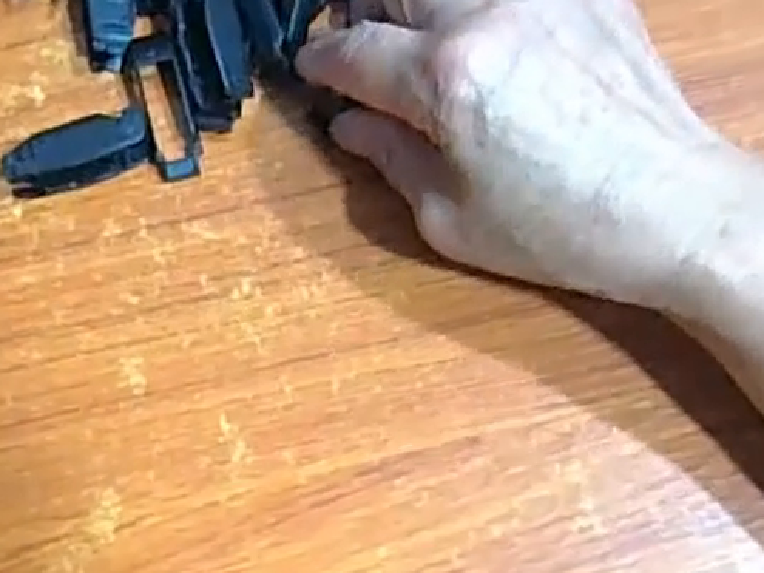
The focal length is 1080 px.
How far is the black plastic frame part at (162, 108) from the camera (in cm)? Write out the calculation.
Endpoints: (140, 37), (183, 181)
Physical span ≈ 5.2 cm
Span in the image = √((183 - 140)² + (181 - 37)²) = 150 px
Depth = focal length × physical span / span in the image = 1080 × 5.2 / 150 = 37.4 cm
